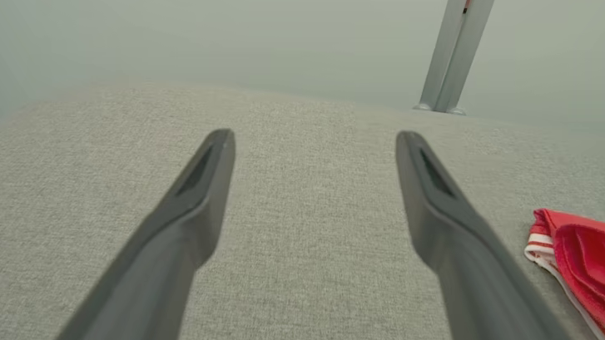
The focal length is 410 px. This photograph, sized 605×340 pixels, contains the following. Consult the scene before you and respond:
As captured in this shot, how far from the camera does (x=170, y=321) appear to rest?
0.235ft

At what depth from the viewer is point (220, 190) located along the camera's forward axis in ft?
0.295

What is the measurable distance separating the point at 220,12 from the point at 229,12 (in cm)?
1.5

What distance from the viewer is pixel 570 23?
0.668 meters

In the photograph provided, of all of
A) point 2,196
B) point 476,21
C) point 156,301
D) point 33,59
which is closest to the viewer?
point 156,301

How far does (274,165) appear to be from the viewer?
330mm

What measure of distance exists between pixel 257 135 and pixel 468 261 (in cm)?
30.7

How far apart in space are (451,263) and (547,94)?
0.815 metres

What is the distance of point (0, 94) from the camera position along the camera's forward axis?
2.674ft

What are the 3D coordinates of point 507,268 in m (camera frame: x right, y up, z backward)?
(0.034, -0.016, -0.070)

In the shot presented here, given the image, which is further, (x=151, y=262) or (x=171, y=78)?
(x=171, y=78)

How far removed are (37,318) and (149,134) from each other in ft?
0.580

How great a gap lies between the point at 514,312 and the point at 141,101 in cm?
40.3

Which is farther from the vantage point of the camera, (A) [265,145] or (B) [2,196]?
(A) [265,145]

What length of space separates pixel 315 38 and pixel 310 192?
47.3cm

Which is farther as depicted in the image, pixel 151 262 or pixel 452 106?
pixel 452 106

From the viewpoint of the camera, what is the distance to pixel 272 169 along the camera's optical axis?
32.7 centimetres

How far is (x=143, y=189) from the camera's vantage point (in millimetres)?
296

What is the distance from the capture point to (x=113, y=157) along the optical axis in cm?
32.6

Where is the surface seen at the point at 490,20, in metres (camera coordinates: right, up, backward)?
(0.328, 0.260, -0.674)

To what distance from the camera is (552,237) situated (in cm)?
25.9

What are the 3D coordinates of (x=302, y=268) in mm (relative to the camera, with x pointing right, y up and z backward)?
(0, -59, -254)

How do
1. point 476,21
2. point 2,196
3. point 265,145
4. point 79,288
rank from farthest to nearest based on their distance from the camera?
point 476,21 → point 265,145 → point 2,196 → point 79,288
